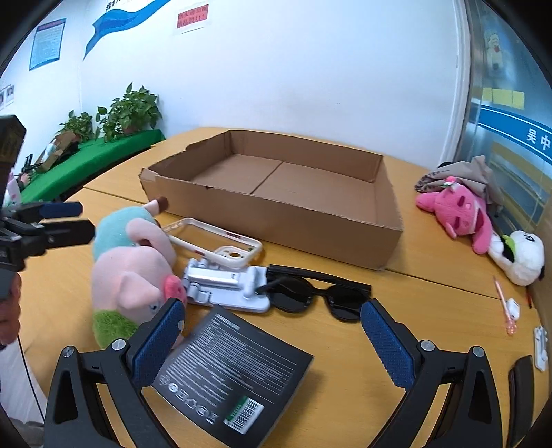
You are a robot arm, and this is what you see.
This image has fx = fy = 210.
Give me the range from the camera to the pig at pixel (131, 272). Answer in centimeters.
14.4 centimeters.
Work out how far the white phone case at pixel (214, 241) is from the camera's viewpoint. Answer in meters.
0.310 meters.
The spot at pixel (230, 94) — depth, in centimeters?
89.1 centimeters.
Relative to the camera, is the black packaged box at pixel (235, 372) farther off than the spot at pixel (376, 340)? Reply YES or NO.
YES.
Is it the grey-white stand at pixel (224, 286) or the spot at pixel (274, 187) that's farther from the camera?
The spot at pixel (274, 187).
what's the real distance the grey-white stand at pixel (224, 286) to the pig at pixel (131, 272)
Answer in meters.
0.109 meters.
